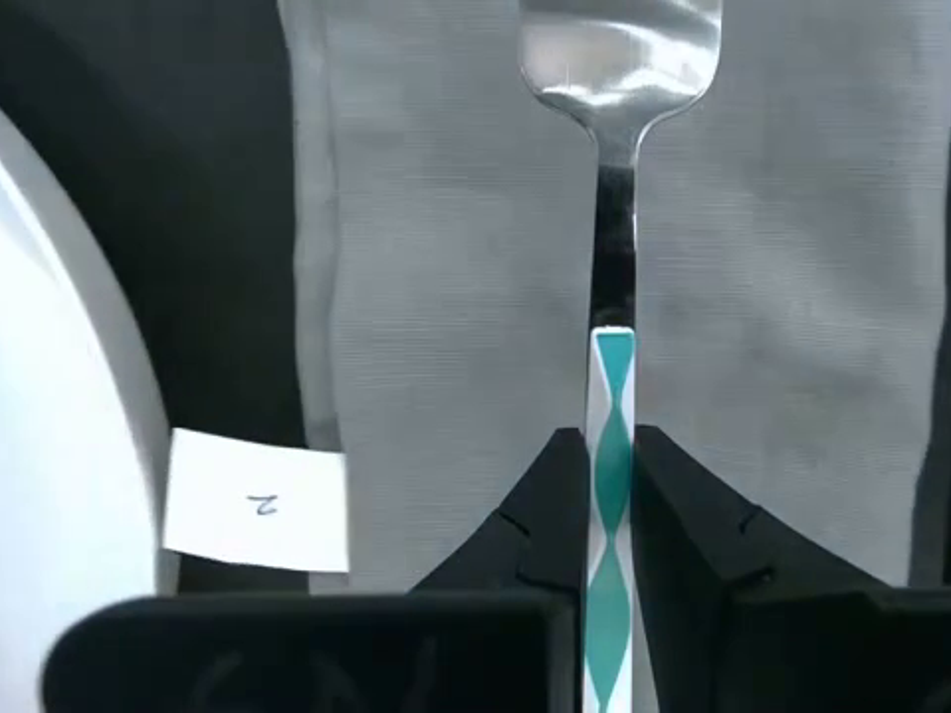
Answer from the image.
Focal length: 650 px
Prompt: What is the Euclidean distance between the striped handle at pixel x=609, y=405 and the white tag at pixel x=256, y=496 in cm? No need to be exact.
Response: 8

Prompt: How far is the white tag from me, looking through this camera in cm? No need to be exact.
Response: 14

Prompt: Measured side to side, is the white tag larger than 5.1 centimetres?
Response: no

